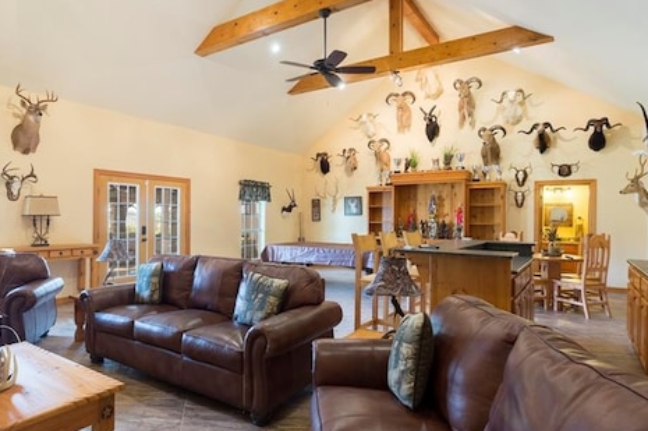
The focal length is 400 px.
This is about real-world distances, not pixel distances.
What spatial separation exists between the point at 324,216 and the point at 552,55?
5.77 meters

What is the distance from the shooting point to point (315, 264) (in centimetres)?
778

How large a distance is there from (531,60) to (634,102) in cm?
162

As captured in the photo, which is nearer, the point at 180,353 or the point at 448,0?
the point at 180,353

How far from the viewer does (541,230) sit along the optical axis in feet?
25.8

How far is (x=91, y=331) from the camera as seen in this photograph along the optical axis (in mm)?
3288

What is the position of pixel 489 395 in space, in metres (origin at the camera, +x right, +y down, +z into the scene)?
(0.61, 0.67, 1.53)

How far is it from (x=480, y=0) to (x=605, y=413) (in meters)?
5.29

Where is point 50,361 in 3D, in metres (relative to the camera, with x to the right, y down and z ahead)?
(-1.66, 0.89, 2.27)

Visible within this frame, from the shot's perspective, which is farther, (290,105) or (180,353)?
(290,105)

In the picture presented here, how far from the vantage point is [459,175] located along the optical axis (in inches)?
321

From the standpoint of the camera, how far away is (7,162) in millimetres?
4867

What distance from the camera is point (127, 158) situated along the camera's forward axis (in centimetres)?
634

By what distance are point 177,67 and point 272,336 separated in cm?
503

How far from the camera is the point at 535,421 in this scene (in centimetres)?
117

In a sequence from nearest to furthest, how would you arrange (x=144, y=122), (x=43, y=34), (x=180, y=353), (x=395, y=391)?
(x=395, y=391) < (x=180, y=353) < (x=43, y=34) < (x=144, y=122)

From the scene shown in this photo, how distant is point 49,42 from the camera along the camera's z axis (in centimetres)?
464

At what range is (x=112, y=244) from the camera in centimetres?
416

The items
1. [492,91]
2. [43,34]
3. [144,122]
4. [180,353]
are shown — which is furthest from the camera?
[492,91]

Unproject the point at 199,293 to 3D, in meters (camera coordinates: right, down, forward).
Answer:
(-1.10, 0.69, 3.42)

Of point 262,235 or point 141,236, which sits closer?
point 141,236

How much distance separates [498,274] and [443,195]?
6.02m

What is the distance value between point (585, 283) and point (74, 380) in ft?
19.0
